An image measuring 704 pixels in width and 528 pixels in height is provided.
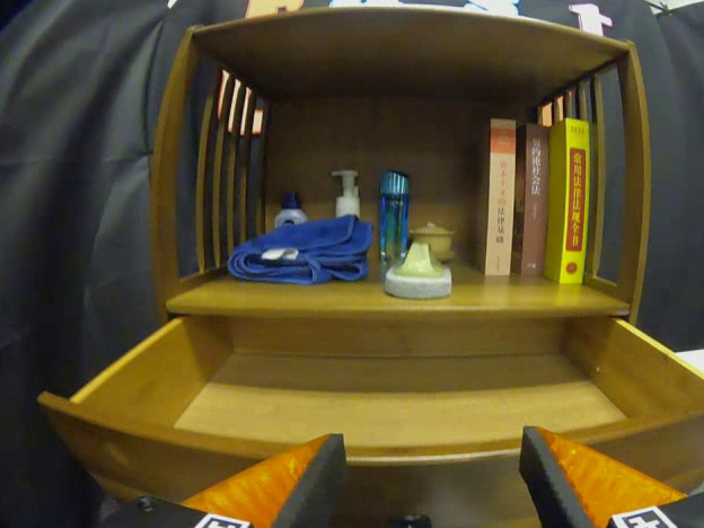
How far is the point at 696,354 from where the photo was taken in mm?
436

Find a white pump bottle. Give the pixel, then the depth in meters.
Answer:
[346, 193], 0.674 meters

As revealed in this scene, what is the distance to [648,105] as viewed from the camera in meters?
0.735

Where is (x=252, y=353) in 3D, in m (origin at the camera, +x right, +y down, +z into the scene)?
(-0.151, 0.146, 0.517)

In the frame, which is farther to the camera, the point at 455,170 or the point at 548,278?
the point at 455,170

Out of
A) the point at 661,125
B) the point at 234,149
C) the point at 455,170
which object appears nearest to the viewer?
the point at 234,149

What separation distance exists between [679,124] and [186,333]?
4.509 ft

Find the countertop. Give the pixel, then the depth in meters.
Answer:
[508,299], 0.379 meters

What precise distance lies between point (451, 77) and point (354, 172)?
263 mm

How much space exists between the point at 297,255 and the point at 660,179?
1.028m

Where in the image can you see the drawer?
(394,414)

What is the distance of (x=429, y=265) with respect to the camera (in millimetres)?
404

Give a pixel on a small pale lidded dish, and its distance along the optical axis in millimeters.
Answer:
[418,273], 398 millimeters

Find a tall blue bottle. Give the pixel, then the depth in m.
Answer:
[393, 210], 0.648 m

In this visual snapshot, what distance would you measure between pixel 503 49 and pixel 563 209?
0.922 feet

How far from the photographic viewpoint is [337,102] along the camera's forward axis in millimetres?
680

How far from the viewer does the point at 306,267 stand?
47.7cm

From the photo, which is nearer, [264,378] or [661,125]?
[264,378]

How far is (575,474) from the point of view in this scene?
0.083 metres

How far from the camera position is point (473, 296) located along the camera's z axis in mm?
402

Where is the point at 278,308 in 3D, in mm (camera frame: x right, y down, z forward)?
(-77, 51, 374)

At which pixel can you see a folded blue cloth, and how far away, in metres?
(302, 251), 0.493 metres

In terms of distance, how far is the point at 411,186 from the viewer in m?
0.692
